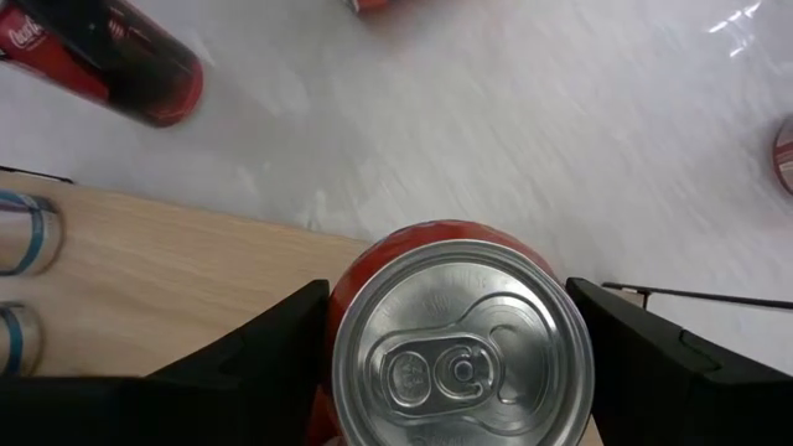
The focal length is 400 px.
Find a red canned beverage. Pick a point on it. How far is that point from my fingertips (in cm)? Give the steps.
Where the fingertips would meet: pixel (437, 297), depth ≈ 11.0 cm
Red canned beverage: pixel (461, 346), depth ≈ 7.9 cm
Ahead = object depth - fingertip depth = 7.9 - 11.0 = -3.1 cm
Right of the fingertips ≈ 0.2 cm
Down from the fingertips ≈ 0.4 cm
Total distance = √(ahead² + right² + down²) = √((-3.1)² + 0.2² + 0.4²) = 3.1 cm
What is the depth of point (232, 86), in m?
0.289
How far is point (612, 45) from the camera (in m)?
0.243
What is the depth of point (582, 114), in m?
0.243
